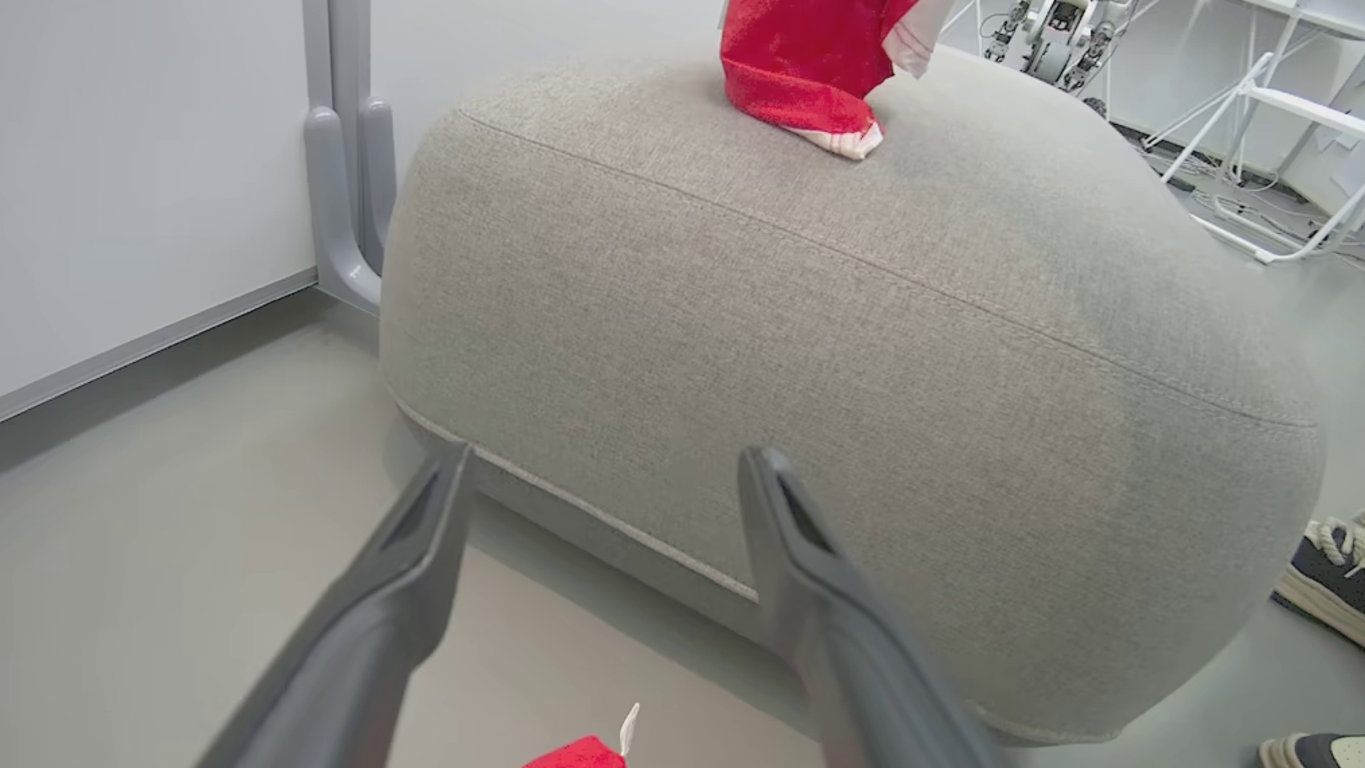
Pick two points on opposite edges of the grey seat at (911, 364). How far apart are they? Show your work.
Physical size: about 51.0 cm
Endpoints: (410, 169), (1306, 518)
Apparent size = sqrt((1306 - 410)^2 + (518 - 169)^2) = 962 px
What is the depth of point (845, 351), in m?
0.325
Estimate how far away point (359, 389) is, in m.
0.671
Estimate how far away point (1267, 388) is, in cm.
29.5
